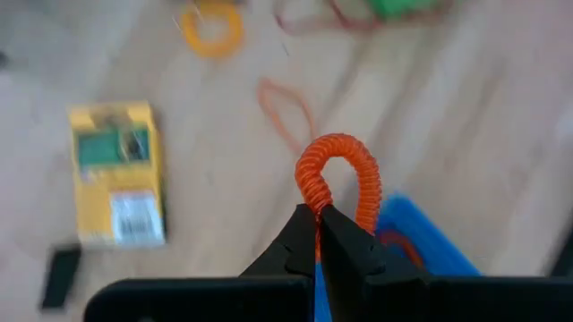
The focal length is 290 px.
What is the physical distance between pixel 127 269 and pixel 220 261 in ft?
0.262

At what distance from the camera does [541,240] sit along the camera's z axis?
0.247m

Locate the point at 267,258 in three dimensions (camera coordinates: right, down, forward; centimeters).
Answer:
(-0.5, 2.1, 6.6)

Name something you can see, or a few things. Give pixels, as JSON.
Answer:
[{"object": "orange coil ring", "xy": [338, 182]}]

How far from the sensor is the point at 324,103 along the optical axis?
25.2cm

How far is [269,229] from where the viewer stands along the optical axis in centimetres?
24.7

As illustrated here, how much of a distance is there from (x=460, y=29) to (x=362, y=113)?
11.6 cm

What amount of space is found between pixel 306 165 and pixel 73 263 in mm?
245

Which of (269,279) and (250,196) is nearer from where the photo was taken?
(269,279)

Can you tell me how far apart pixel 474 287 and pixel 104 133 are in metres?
0.271

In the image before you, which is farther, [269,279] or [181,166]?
[181,166]

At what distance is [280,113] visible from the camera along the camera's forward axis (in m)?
0.252

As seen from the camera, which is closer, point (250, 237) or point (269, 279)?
point (269, 279)

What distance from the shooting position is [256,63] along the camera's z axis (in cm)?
25.4

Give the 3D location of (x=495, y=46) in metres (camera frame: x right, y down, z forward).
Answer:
(0.182, -0.104, 0.253)

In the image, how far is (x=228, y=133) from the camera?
25.1cm

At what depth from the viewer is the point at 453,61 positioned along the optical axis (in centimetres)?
25.3

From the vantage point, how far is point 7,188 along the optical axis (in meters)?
0.248
